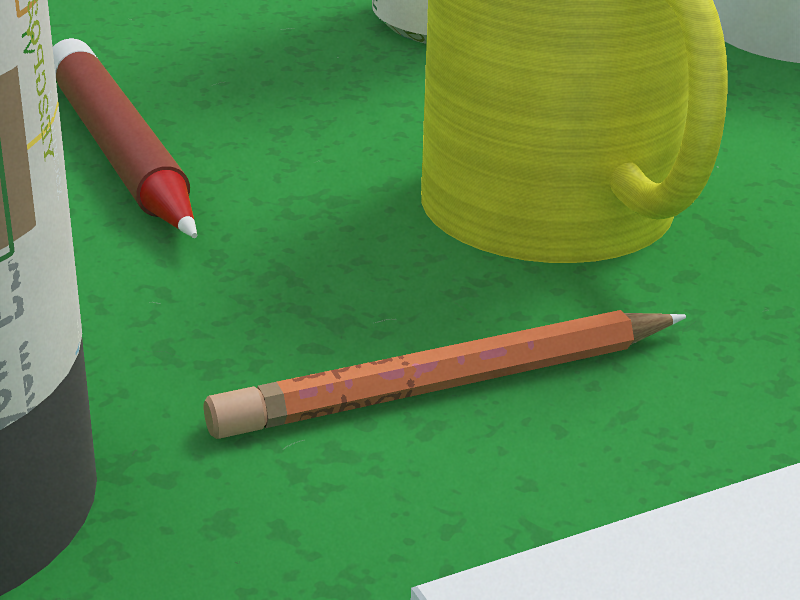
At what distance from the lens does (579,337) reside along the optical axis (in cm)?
38.1

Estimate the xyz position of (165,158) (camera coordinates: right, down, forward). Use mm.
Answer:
(-71, -43, 447)

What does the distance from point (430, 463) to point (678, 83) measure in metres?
0.142

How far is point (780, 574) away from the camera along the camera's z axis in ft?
0.901

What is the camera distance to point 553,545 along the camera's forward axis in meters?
0.280

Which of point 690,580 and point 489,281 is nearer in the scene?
point 690,580

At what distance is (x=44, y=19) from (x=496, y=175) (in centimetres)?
17.5

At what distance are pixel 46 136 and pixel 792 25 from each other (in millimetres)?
365

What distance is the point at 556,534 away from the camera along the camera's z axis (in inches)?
12.88

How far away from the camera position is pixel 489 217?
43.0 centimetres

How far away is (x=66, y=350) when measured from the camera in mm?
303

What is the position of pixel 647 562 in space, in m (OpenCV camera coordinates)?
(0.047, 0.049, 0.277)

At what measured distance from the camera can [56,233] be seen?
0.955 feet

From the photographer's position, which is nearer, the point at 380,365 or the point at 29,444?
the point at 29,444

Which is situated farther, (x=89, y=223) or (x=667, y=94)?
(x=89, y=223)

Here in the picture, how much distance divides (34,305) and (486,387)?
0.429 feet

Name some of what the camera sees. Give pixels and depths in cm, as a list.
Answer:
- mug (569, 122): 40.8 cm
- pencil (426, 371): 36.7 cm

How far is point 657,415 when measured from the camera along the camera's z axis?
36.7 cm
